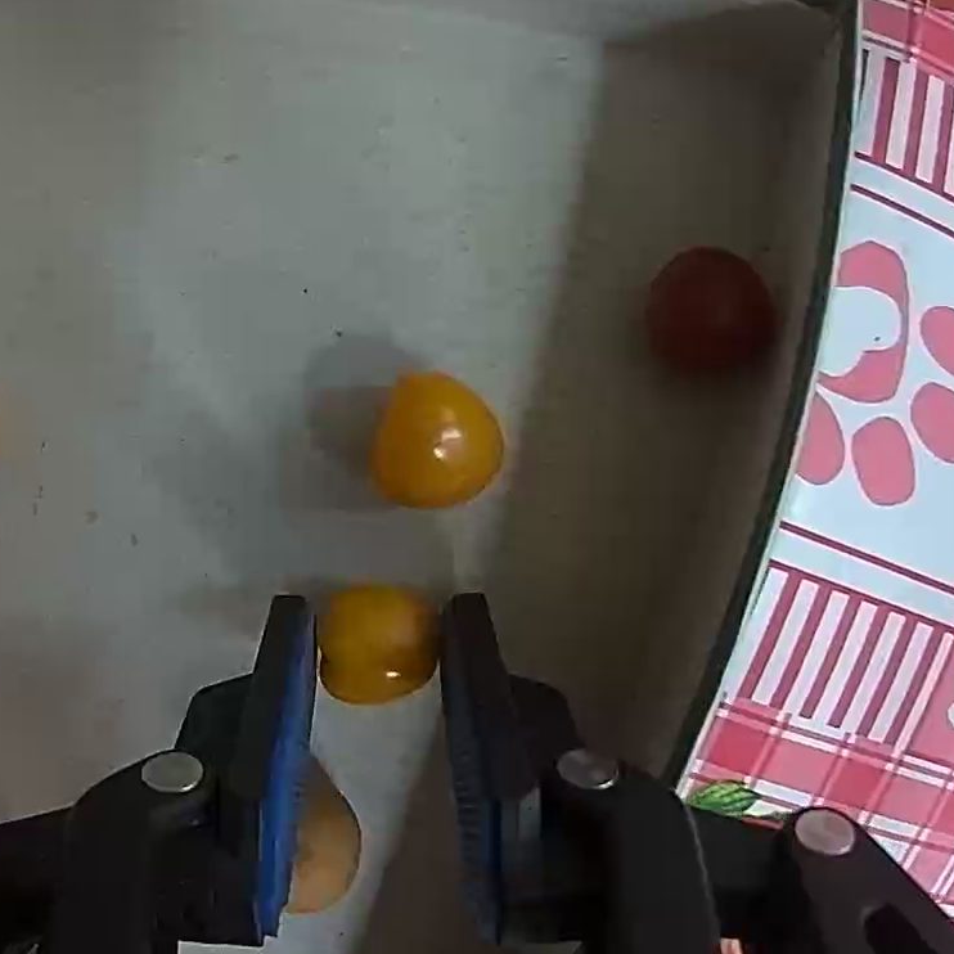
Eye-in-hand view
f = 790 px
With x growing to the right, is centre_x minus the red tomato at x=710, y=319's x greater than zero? No
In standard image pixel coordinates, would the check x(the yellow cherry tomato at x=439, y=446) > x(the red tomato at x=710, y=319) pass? No
